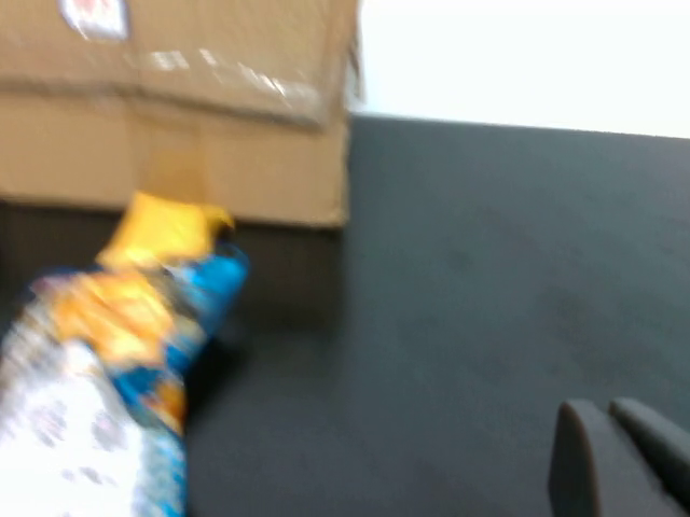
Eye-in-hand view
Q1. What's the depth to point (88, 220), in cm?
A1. roughly 47 centimetres

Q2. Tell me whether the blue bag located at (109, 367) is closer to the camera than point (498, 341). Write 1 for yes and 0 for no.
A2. 1

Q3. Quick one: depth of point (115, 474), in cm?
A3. roughly 28 centimetres

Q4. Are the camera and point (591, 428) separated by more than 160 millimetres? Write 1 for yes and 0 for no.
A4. 0

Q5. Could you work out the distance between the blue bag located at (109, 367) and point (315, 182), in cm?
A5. roughly 20 centimetres

